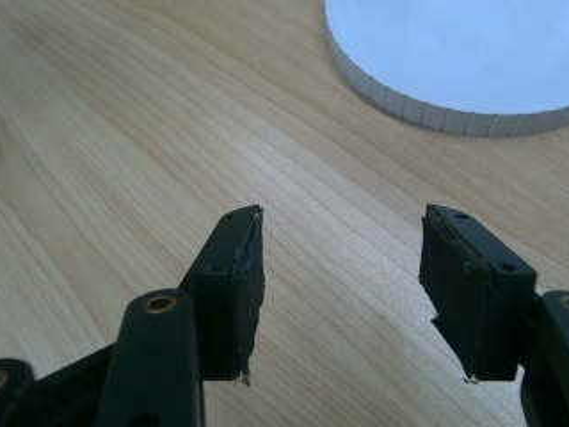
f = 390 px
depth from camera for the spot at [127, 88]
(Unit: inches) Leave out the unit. 9.1
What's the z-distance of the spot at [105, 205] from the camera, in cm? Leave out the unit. 19.6
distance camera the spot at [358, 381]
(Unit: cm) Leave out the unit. 14.1
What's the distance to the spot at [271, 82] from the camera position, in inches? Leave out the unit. 8.4
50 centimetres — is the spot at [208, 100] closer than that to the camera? Yes.
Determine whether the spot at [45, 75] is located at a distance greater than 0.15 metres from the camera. Yes.
